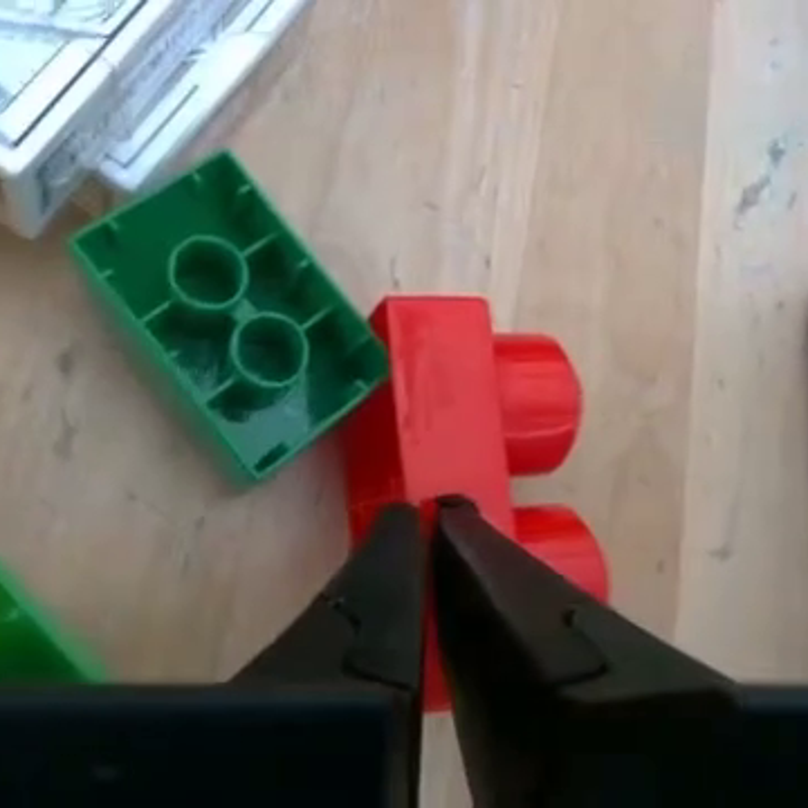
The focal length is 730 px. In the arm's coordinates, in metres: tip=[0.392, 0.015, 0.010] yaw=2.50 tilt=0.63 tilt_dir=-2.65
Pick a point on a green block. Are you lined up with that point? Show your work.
Green block: at (225, 337)
Going straight down, the gripper lands at: (404, 533)
Error right in the picture ≈ -0.031 m
Error up in the picture ≈ 0.026 m
Picture right, in the arm's axes = (cos(yaw), sin(yaw)) = (cos(2.50), sin(2.50)) = (-0.801, 0.598)
Picture up, in the arm's axes = (-sin(yaw), cos(yaw)) = (-0.598, -0.801)
Move = error right · picture right + error up · picture up = -0.031 · (-0.801, 0.598) + 0.026 · (-0.598, -0.801) = (0.009, -0.039) m
Target = tip + move = (0.392, 0.015) + (0.009, -0.039) = (0.401, -0.024) m
Distance to move = √(0.009² + (-0.039)²) = 0.040 m
Lined up (within 0.02 m)? 0.040 ≥ 0.02, so no
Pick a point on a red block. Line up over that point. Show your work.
Red block: at (494, 416)
Going straight down, the gripper lands at: (404, 533)
Error right in the picture ≈ 0.006 m
Error up in the picture ≈ 0.016 m
Picture right, in the arm's axes = (cos(yaw), sin(yaw)) = (cos(2.50), sin(2.50)) = (-0.801, 0.598)
Picture up, in the arm's axes = (-sin(yaw), cos(yaw)) = (-0.598, -0.801)
Move = error right · picture right + error up · picture up = 0.006 · (-0.801, 0.598) + 0.016 · (-0.598, -0.801) = (-0.014, -0.009) m
Target = tip + move = (0.392, 0.015) + (-0.014, -0.009) = (0.378, 0.006) m
Distance to move = √((-0.014)² + (-0.009)²) = 0.017 m
Lined up already (within 0.02 m)? 0.017 < 0.02, so yes
